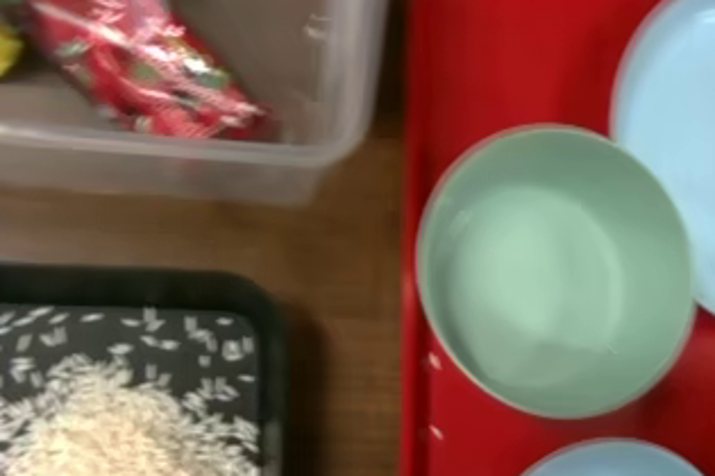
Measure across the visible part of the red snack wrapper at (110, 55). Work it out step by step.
Physical size ≈ 4.8 cm
Edge pixels: (79, 86), (165, 3)
Size in the image = √((165 - 79)² + (86 - 3)²) = 120 px
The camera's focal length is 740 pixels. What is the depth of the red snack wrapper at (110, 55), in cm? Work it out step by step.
Distance from the camera = focal length × physical size / size in the image = 740 × 4.8 / 120 = 29.6 cm
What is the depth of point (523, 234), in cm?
34.4
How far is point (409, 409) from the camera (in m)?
0.32
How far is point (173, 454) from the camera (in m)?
0.30
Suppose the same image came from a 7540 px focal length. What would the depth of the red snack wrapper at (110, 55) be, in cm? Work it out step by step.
Distance from the camera = focal length × physical size / size in the image = 7540 × 4.8 / 120 = 301.6 cm
